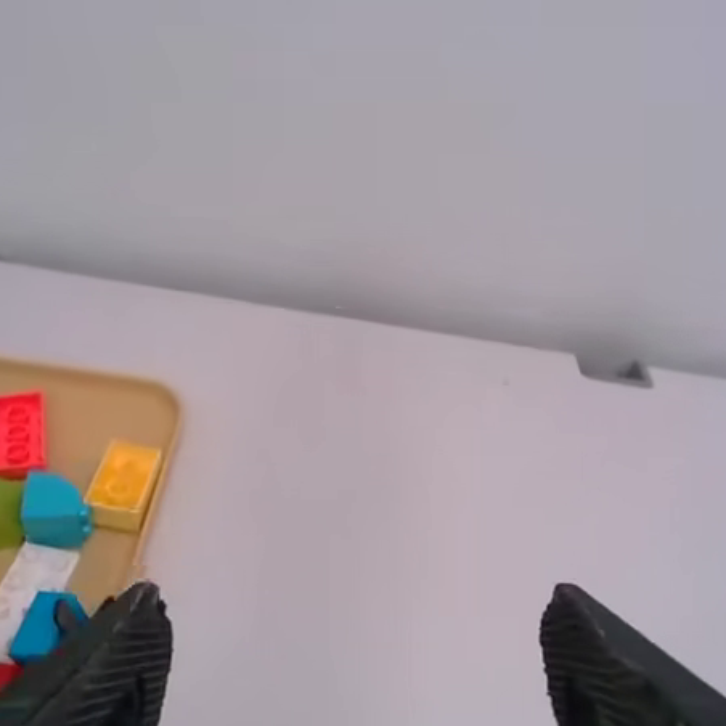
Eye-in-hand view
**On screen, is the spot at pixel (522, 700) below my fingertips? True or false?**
true

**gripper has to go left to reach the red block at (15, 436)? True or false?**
true

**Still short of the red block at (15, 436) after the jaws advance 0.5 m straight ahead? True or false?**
false

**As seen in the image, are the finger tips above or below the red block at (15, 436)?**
below

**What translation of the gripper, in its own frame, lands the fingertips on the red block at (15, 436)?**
0.212 m left; 0.126 m down; 0.272 m forward

